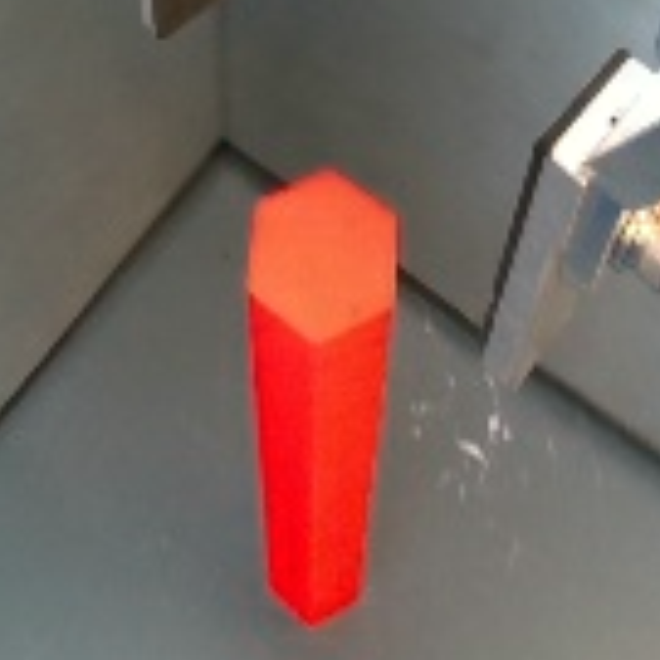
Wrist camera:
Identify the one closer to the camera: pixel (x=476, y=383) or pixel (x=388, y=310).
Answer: pixel (x=388, y=310)
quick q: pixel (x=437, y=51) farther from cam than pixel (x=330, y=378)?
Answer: yes
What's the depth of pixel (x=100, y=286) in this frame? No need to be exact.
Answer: 361 millimeters
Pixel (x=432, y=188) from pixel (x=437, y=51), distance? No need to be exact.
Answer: 47 millimeters
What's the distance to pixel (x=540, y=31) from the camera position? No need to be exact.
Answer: 333 millimeters
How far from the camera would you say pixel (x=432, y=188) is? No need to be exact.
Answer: 365 millimeters
